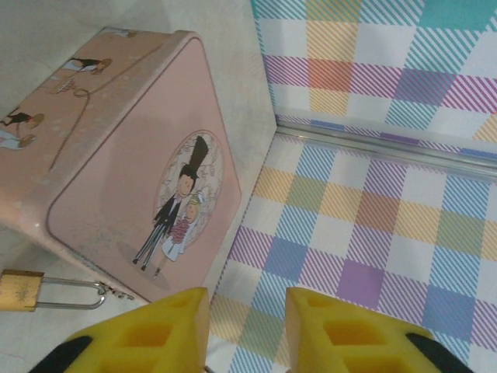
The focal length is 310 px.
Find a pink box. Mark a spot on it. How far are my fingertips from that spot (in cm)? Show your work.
Where the fingertips would meet: at (246, 302), depth ≈ 9.3 cm
Pink box: at (133, 155), depth ≈ 19.7 cm
Ahead = object depth - fingertip depth = 19.7 - 9.3 = 10.4 cm
Right of the fingertips ≈ -7.3 cm
Down from the fingertips ≈ -5.6 cm
Total distance = sqrt(ahead^2 + right^2 + down^2) = sqrt(10.4^2 + (-7.3)^2 + (-5.6)^2) = 13.9 cm
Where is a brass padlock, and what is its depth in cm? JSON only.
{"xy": [19, 290], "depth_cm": 21.9}
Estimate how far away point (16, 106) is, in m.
0.204
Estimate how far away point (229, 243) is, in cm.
69.1
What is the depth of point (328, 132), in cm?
80.9
